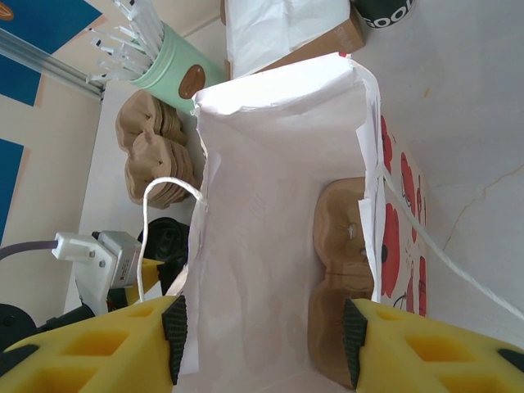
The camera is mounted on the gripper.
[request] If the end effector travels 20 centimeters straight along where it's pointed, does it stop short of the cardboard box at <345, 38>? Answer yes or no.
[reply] yes
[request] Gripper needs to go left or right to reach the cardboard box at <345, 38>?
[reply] right
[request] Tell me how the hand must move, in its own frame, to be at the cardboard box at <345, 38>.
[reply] 10.8 centimeters to the right, 6.8 centimeters up, 41.1 centimeters forward
